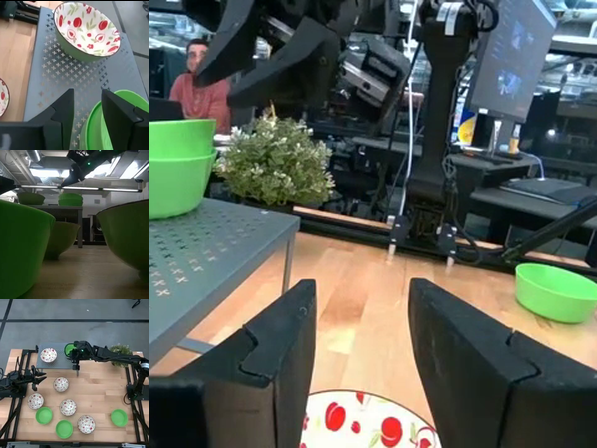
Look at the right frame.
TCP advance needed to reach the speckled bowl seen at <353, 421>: 10.4 cm
